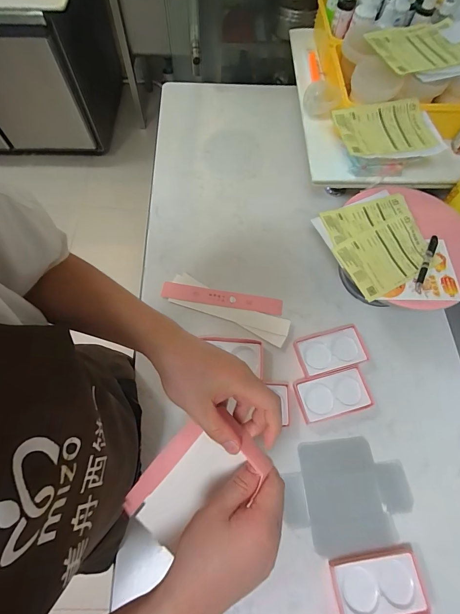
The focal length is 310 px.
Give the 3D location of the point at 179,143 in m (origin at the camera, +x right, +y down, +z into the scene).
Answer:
(-0.145, -0.462, 0.848)

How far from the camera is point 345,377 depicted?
0.65 metres

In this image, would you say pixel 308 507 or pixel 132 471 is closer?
pixel 132 471

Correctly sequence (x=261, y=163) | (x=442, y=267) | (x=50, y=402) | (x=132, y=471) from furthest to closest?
(x=261, y=163), (x=442, y=267), (x=132, y=471), (x=50, y=402)

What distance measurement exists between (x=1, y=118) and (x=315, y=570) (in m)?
2.28

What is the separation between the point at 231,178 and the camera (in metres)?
0.86

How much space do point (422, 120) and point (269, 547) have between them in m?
0.78

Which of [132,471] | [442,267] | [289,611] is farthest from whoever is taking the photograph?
[442,267]

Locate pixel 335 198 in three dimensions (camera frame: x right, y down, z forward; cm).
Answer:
(28.5, -29.8, 83.6)

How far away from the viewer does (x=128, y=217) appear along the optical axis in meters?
2.02

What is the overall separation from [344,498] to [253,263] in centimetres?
53.2

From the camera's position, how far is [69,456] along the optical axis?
0.950 ft

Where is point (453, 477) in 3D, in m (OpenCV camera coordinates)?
(0.419, 0.318, 0.599)

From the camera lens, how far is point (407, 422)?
2.107 ft

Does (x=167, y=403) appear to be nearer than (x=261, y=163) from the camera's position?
Yes

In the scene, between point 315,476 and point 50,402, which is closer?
point 50,402

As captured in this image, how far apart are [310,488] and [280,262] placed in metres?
0.50

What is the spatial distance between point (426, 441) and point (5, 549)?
689 mm

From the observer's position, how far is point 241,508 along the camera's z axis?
0.958 ft

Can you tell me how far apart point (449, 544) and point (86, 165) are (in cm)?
233.6

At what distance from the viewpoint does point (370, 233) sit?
62.0cm

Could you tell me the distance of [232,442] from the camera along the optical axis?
12.09 inches

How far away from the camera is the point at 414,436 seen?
0.63 metres
